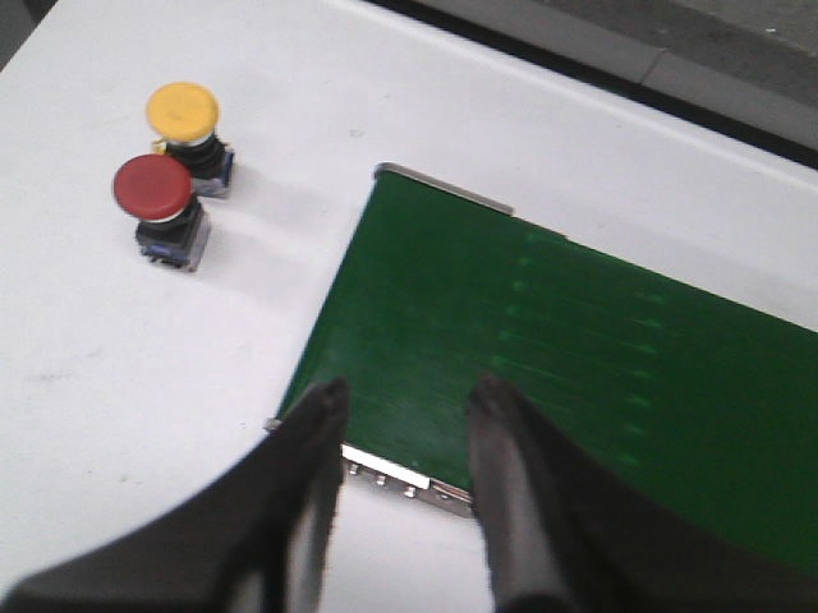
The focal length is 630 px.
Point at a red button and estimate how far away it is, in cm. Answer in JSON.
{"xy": [151, 184], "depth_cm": 32.6}
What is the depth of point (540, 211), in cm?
43.8
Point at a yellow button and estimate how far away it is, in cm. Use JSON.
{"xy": [183, 111], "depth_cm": 34.5}
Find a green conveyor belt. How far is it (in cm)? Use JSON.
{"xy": [683, 386], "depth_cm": 33.1}
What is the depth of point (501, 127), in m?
0.462
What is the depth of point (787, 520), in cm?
30.9
